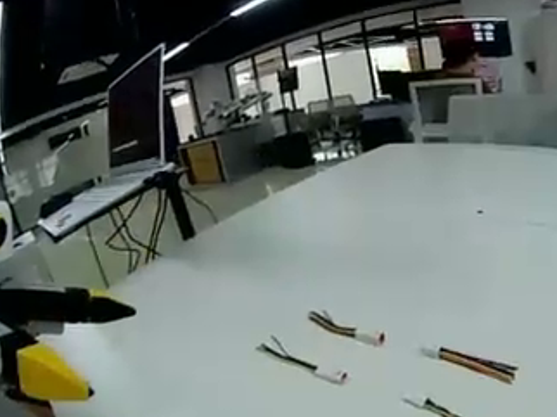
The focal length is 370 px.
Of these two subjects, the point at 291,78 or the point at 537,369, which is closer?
the point at 537,369

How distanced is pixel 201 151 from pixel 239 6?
2.237m

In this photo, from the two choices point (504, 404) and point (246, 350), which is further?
point (246, 350)

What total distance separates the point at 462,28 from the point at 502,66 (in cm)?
58.0

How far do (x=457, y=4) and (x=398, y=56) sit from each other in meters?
1.377

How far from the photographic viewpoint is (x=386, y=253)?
455 mm

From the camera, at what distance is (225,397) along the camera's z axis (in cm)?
27.7

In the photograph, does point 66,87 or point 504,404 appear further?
point 66,87

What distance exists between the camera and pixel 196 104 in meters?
6.058

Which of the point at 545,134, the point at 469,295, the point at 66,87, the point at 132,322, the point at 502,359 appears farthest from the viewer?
the point at 66,87

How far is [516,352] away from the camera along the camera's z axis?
229 millimetres

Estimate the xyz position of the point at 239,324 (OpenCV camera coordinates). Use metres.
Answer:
(-0.045, 0.124, 0.383)

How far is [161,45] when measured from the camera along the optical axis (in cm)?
64.8

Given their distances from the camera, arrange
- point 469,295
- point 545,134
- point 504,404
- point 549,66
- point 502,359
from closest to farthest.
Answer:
point 504,404, point 502,359, point 469,295, point 545,134, point 549,66

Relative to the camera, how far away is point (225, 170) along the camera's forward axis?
527.5 cm

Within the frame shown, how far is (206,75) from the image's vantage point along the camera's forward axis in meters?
6.233

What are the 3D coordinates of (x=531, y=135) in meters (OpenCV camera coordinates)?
(0.770, -0.268, 0.935)

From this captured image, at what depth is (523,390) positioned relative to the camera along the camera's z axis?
0.192m

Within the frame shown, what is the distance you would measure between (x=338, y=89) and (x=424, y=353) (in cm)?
623.1

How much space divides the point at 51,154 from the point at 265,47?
158.15 inches

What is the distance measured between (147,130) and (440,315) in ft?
2.075

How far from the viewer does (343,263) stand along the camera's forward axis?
1.500ft

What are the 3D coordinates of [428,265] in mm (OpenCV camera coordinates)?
(174, 64, 398)
